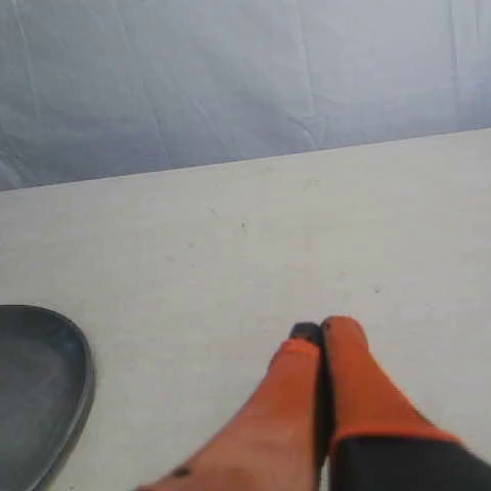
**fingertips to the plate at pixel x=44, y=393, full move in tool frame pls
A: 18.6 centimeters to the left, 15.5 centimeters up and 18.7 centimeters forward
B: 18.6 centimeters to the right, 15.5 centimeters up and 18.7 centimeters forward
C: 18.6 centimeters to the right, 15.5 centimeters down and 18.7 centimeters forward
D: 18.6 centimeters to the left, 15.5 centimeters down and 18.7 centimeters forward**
D

